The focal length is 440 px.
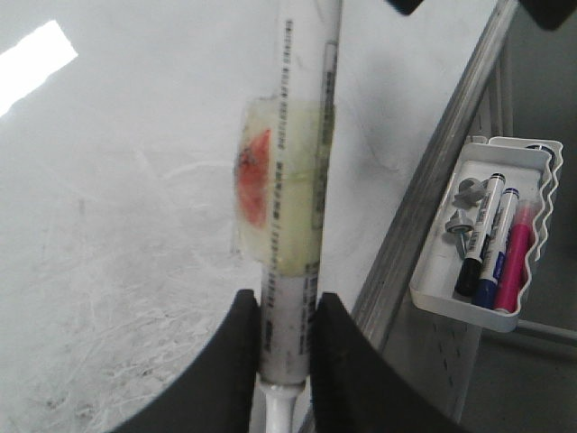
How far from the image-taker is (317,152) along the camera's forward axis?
99 millimetres

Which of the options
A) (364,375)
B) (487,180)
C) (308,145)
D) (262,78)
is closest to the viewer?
(364,375)

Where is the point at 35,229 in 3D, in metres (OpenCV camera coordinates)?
(-0.095, 0.012, 0.168)

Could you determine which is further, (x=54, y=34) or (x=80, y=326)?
(x=54, y=34)

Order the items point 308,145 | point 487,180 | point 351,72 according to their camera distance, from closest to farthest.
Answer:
point 308,145 → point 351,72 → point 487,180

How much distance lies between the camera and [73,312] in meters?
0.16

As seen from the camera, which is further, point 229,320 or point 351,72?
point 351,72

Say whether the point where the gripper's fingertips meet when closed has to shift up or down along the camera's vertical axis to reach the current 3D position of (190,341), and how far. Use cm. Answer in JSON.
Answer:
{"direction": "down", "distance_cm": 2.4}

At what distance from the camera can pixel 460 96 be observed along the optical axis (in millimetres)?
316

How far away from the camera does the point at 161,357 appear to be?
17.1 centimetres

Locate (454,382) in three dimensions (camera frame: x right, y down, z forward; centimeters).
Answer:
(23.3, 25.8, 63.0)

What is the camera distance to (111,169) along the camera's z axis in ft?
0.62

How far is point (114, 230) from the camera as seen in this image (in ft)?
0.59

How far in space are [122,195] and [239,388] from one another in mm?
134

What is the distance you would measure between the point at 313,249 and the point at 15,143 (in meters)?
0.14

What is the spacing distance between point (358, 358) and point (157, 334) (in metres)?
0.11

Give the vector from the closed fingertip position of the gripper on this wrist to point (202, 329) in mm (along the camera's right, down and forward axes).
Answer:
(-35, 20, 65)

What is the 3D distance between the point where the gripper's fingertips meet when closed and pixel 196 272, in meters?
0.08

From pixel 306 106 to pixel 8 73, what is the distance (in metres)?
0.15

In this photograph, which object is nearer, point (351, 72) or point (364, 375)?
point (364, 375)

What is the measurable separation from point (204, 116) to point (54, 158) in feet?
0.23

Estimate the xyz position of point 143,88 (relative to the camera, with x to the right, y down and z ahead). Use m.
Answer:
(-0.068, -0.052, 0.211)

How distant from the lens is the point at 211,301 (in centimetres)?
18.7

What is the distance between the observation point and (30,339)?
6.09 inches

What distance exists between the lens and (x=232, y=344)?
0.282 ft

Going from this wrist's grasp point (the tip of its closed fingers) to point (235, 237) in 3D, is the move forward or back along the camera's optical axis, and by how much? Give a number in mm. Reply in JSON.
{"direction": "forward", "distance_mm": 81}

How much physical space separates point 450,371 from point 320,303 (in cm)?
57.4
